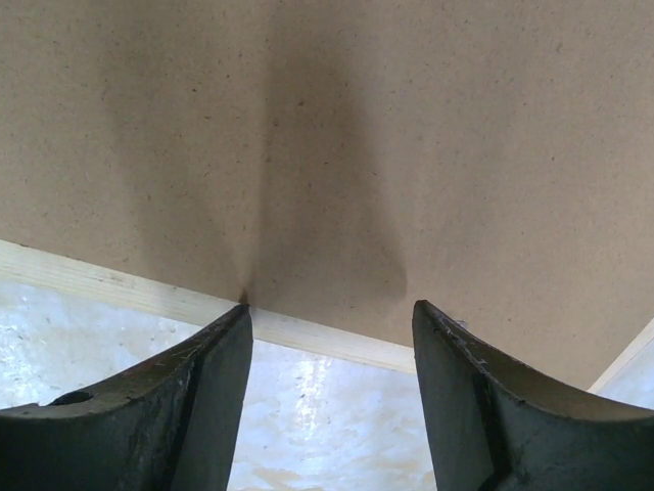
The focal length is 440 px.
### what is distance of the point at (183, 356) to the camera
about 9.5 cm

### Distance of the point at (527, 209) from the lens?
about 15.1 cm

### Camera-to-point at (302, 305) range?
about 15.9 cm

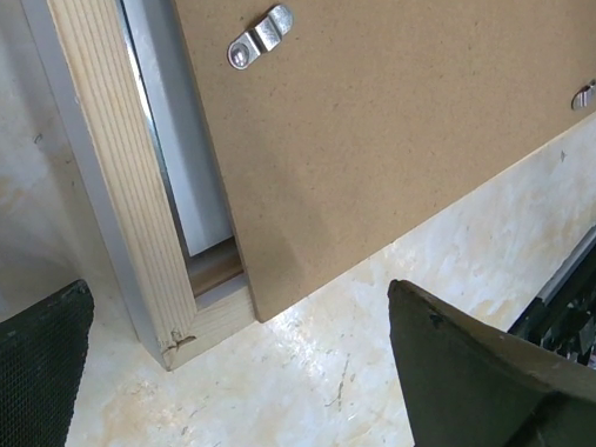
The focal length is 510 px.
### what is distance of the point at (459, 367) to the camera
about 10.5 cm

### Distance of the point at (300, 287) from the lens?
about 17.3 cm

### Camera-to-point at (236, 373) range?
about 19.8 cm

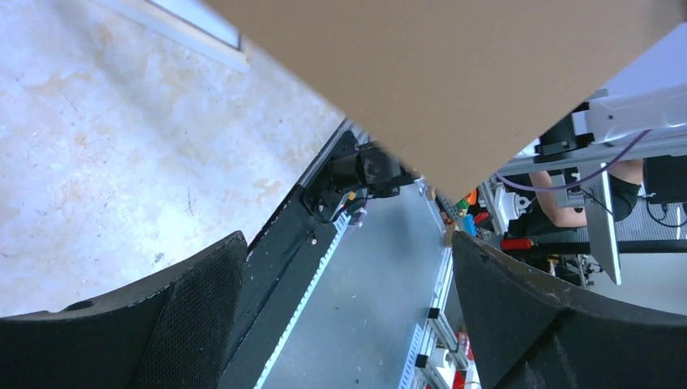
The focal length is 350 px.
### what is distance of the point at (644, 241) to the camera
about 425.9 cm

### Distance of the point at (649, 331) from the lens?
about 5.2 cm

### Camera-to-point at (20, 175) range?
about 28.3 cm

